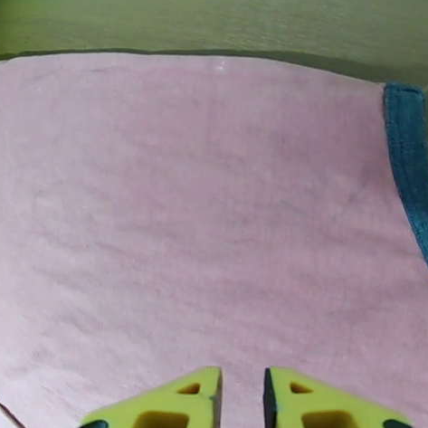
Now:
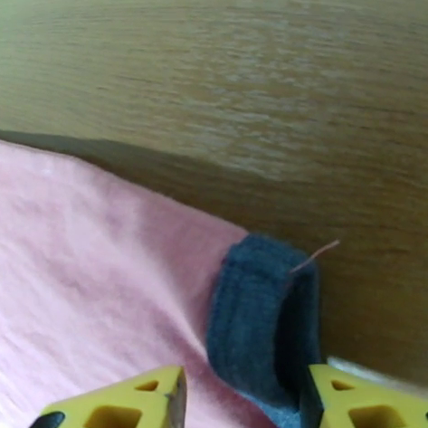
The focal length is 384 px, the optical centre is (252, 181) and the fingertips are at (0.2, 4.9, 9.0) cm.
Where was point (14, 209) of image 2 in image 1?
[163, 107]
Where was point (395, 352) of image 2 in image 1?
out of view
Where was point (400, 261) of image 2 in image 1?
out of view
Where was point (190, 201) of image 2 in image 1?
[341, 72]
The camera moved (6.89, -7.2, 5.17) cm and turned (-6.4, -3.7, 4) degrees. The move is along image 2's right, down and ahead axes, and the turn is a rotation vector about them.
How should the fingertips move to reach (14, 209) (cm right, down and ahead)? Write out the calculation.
Same point in image 1: (163, 107)
Lens distortion: too large to triangulate
Depth by eye ≈ 14.6 cm
Right of the camera ≈ -10.7 cm
Down from the camera ≈ 1.2 cm
From the fingertips = (right, down, depth) - fingertips = (-10.7, 1.2, 14.6) - (0.2, 4.9, 9.0) = (-10.9, -3.7, 5.6) cm
Would the fingertips close on that exact spot? no
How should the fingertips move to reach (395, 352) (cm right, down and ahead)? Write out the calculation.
Same point in image 1: out of view, so can't triangulate
Depth by eye ≈ 9.4 cm
Right of the camera ≈ 4.0 cm
Down from the camera ≈ 4.8 cm
From the fingertips = (right, down, depth) - fingertips = (4.0, 4.8, 9.4) - (0.2, 4.9, 9.0) = (3.8, -0.1, 0.4) cm
Would the fingertips close on that exact spot? maybe
